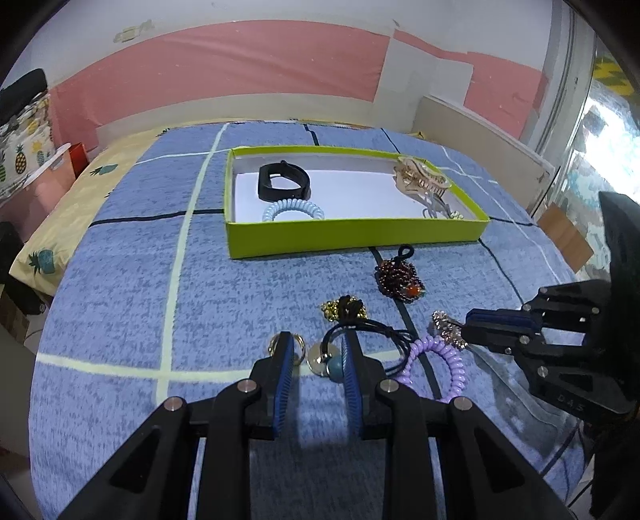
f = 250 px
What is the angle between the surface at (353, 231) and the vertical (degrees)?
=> 0 degrees.
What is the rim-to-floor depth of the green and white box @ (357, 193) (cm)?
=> 3 centimeters.
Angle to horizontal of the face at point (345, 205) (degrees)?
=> 1 degree.
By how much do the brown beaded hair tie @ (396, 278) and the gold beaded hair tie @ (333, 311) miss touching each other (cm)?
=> 3 centimeters.
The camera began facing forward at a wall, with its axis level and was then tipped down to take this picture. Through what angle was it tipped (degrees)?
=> 45 degrees.
